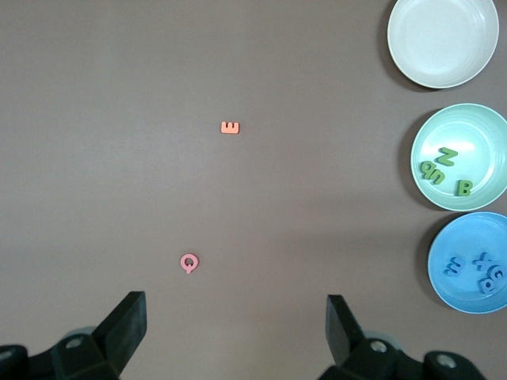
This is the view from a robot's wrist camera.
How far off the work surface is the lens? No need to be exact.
The lens's height over the work surface is 23 in.
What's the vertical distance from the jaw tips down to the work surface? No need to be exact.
The fingertips are 17 in off the work surface.
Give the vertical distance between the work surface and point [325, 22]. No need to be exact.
Point [325, 22] is 0 in above the work surface.
